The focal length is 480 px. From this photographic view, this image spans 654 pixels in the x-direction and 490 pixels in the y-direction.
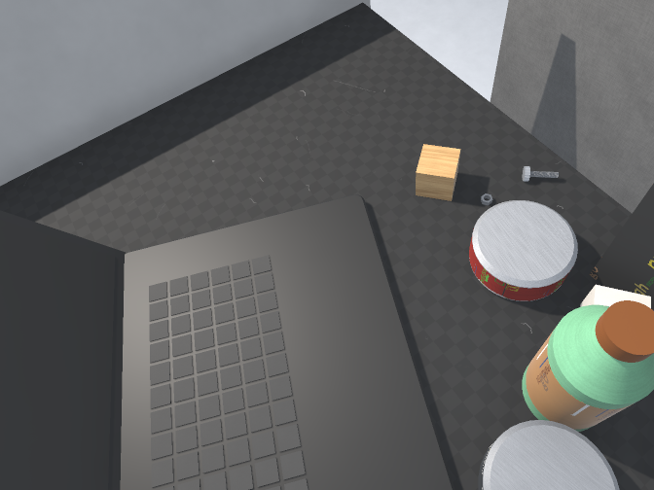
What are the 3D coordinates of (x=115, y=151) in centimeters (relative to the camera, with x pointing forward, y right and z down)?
(55.9, -23.9, -10.6)

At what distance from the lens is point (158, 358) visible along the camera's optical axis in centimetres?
40.6

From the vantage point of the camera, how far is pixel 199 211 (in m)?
0.50

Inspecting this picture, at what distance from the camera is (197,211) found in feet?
1.63

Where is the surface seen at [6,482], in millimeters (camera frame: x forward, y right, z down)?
(309, -197, 146)

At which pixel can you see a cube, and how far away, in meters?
(437, 172), 0.432 meters

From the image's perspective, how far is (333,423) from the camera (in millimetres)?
358

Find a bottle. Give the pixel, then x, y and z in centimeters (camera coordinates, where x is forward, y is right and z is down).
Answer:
[595, 364], at (25.4, 14.8, 6.6)

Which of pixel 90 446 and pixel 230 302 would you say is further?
pixel 230 302

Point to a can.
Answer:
[522,250]

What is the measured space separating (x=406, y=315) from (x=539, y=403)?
12.4 cm

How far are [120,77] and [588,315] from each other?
0.52 m

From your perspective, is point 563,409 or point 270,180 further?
point 270,180

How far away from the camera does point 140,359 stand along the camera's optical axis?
410 mm

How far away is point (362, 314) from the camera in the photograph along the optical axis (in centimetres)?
39.8

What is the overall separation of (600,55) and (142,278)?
0.73 meters

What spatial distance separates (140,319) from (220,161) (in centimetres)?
18.9

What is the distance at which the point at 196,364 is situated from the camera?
0.40 meters

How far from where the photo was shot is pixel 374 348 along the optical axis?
382 millimetres

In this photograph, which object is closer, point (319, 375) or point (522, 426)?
point (522, 426)
